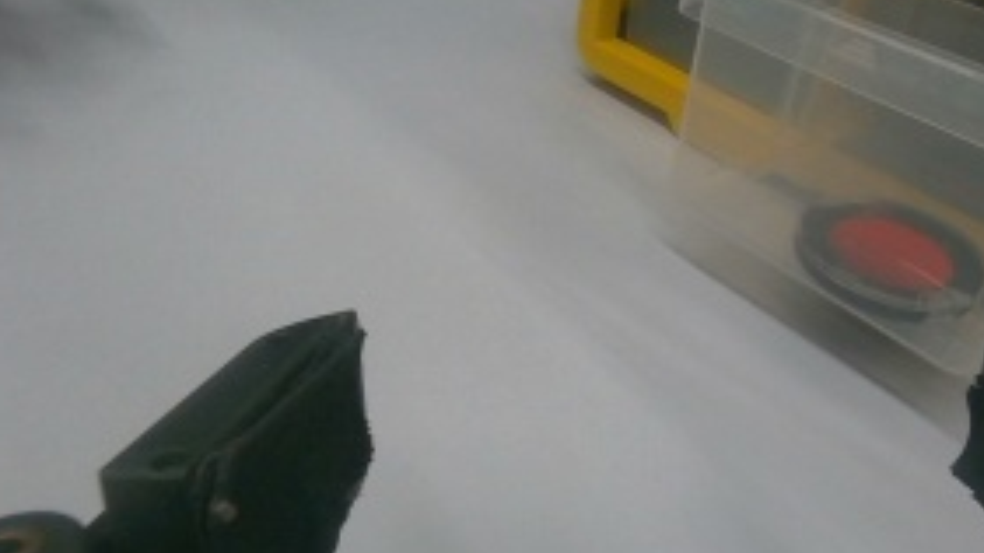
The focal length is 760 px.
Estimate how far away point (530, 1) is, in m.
0.487
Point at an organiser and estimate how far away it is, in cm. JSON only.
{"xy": [919, 106], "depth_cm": 18.0}
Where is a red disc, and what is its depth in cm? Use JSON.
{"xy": [887, 253], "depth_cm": 21.5}
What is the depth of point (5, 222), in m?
0.248
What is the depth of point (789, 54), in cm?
19.8
